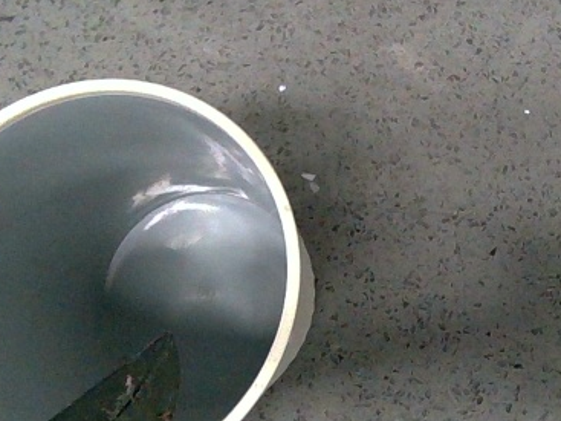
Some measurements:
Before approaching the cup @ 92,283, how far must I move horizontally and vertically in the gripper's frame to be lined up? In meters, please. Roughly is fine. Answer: Go 0.10 meters left and 0.05 meters down.
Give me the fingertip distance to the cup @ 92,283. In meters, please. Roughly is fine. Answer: About 0.14 meters straight-line.
